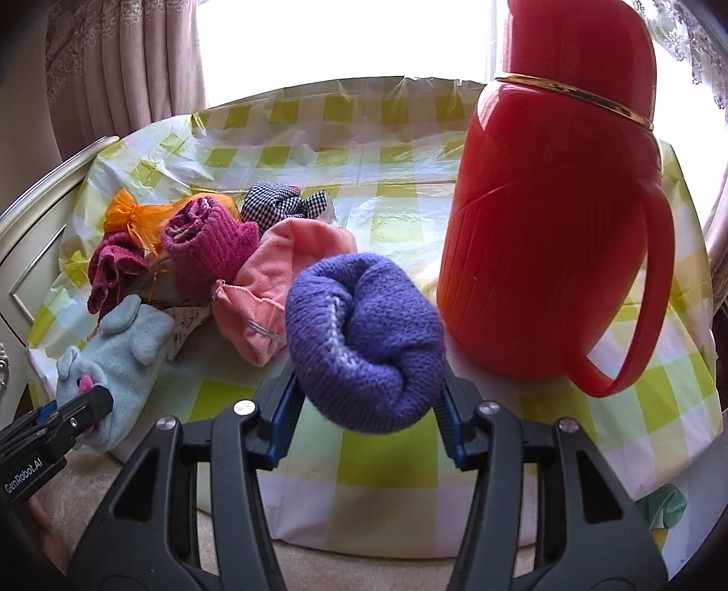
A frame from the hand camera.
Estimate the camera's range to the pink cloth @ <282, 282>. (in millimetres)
196
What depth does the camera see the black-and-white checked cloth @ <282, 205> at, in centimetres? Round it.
25
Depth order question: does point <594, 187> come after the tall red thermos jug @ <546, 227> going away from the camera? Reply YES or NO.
NO
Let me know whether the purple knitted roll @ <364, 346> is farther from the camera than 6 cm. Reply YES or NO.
YES
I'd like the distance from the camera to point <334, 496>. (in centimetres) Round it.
12
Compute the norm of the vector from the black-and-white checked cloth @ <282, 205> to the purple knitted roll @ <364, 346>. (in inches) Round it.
8
